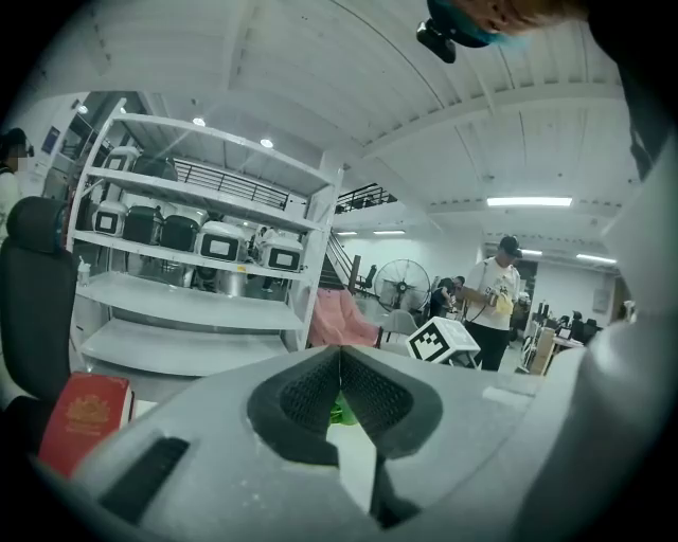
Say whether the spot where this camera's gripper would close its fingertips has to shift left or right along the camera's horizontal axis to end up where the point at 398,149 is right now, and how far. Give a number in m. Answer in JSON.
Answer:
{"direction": "right", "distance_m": 0.829}

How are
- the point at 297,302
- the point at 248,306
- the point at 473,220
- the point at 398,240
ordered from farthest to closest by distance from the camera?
the point at 398,240 > the point at 473,220 > the point at 297,302 > the point at 248,306

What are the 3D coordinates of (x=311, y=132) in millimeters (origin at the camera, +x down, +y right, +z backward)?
(-1702, -352, -1640)

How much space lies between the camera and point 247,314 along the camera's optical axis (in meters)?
1.181

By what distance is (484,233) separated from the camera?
3.593m

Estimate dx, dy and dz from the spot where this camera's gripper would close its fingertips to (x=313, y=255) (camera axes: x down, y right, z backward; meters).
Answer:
(-0.176, -0.275, -1.455)

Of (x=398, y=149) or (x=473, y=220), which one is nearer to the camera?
(x=398, y=149)

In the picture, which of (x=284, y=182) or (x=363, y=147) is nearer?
(x=284, y=182)

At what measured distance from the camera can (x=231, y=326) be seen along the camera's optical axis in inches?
38.61

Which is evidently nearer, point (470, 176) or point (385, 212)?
point (470, 176)

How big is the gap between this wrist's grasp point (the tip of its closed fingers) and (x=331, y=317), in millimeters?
1777

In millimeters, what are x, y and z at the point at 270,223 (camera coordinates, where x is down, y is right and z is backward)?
(-446, -699, -1508)

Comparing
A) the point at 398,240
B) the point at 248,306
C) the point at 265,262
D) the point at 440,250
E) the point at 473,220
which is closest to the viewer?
the point at 265,262

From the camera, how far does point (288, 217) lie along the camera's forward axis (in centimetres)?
111.2

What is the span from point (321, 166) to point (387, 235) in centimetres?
413.1

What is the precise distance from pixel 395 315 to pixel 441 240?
11.313ft

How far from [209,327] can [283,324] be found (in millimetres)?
961

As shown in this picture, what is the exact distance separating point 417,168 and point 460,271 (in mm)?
2901

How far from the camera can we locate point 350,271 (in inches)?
215.23

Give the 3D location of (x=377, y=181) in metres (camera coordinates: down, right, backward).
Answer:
(-1.438, 0.623, -2.428)

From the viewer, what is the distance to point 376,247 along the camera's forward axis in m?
5.777

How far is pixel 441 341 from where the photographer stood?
19.2 centimetres

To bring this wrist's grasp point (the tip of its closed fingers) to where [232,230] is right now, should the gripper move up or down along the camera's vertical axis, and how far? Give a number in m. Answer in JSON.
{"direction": "up", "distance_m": 0.301}

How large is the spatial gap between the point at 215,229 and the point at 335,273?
4.712 m

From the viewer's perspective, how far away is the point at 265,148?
36.20 inches

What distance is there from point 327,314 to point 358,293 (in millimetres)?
4080

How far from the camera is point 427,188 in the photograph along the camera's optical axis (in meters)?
2.671
